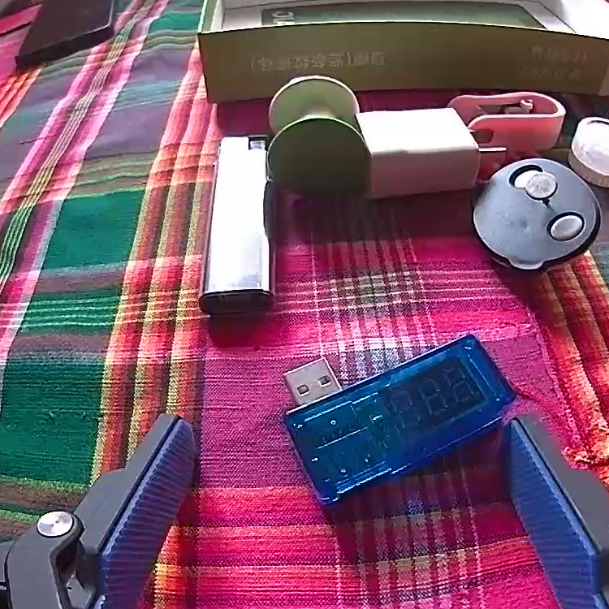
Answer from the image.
object width the silver lighter (centimetres): 2
the blue USB meter measured width (centimetres): 2
farther target (the silver lighter, the green box at x=565, y=34): green box
